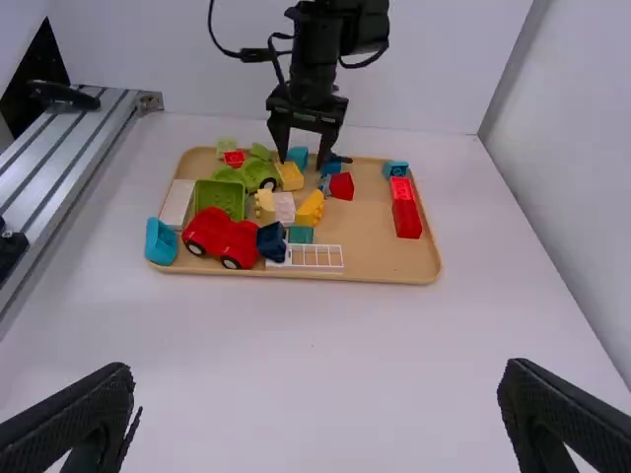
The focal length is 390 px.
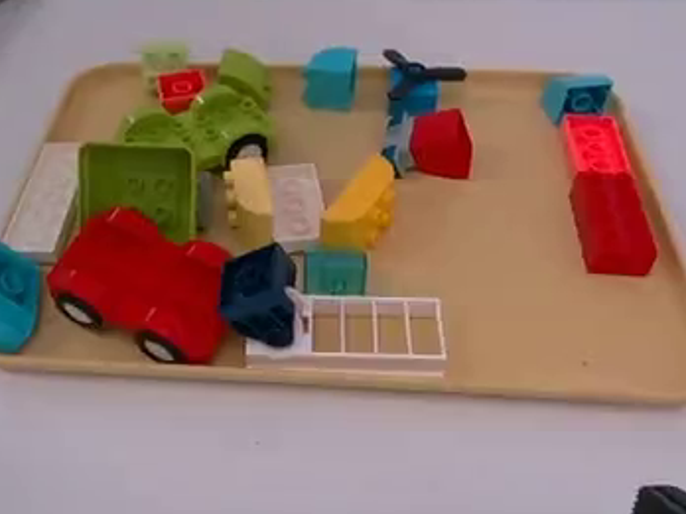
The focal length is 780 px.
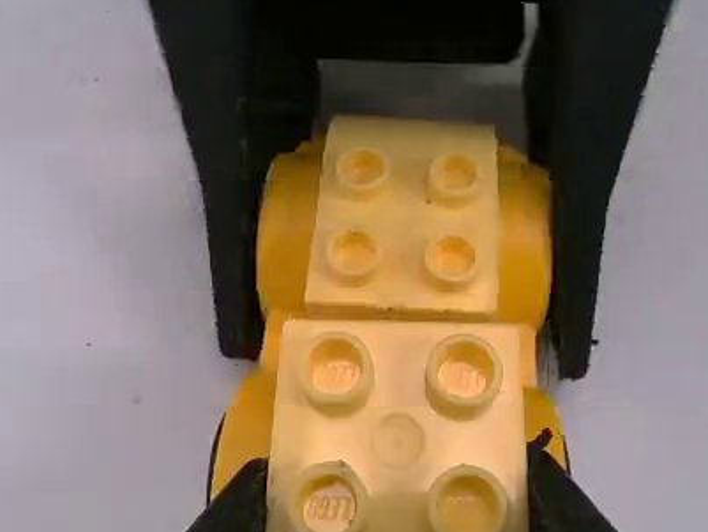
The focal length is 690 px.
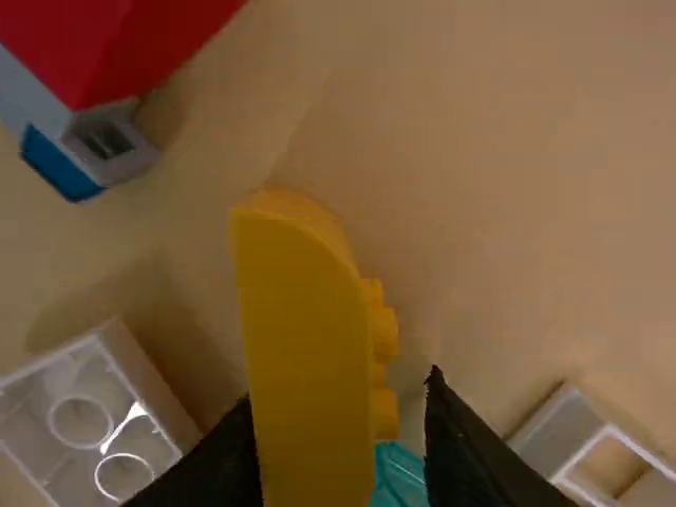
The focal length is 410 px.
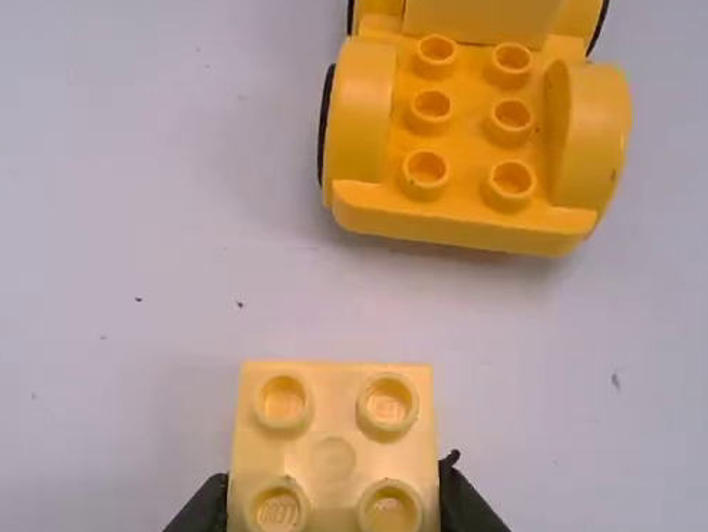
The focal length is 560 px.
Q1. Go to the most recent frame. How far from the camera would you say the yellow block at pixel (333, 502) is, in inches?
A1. ~3.3 inches

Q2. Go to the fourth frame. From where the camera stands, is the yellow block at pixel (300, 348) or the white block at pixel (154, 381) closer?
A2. the yellow block

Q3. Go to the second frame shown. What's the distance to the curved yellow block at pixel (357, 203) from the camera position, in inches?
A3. ~16.7 inches

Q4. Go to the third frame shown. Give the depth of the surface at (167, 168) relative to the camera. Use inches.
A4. ~6.9 inches

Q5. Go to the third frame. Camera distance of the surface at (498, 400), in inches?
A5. ~3.6 inches

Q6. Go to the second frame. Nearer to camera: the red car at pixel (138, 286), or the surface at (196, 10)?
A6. the red car at pixel (138, 286)

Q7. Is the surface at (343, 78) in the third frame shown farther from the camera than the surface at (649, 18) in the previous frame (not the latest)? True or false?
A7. true

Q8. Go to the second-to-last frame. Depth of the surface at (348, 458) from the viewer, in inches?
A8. ~2.9 inches

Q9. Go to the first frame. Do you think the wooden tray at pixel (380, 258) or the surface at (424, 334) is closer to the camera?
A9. the surface at (424, 334)

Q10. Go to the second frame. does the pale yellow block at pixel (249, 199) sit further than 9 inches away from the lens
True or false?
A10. true

